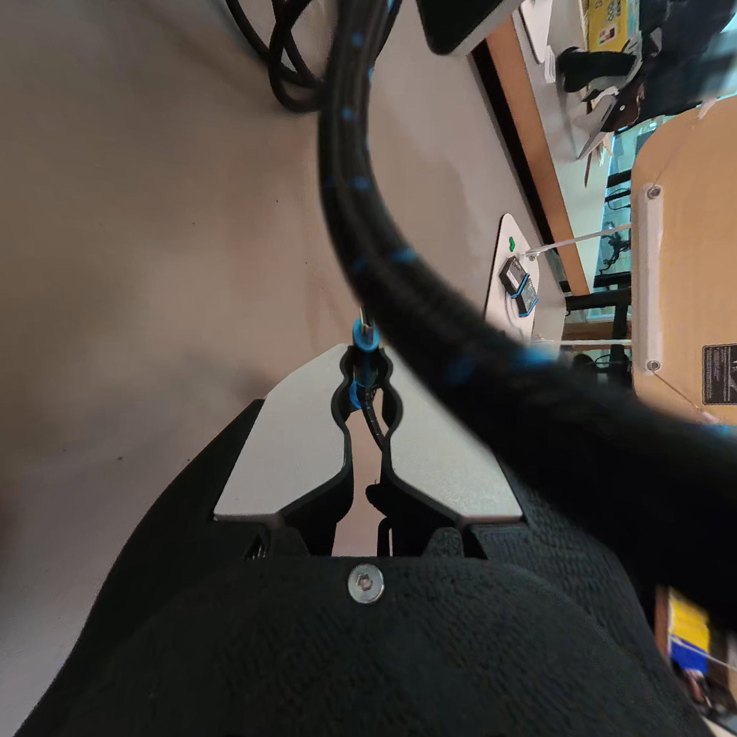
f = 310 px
Pixel [202, 104] vs pixel [502, 285], which is nearer the lens? Pixel [202, 104]
In terms of distance from the camera, does pixel [335, 395] exceed pixel [244, 314]? No
Could you check which is nearer to the camera, pixel [237, 68] or pixel [448, 493]? Pixel [448, 493]
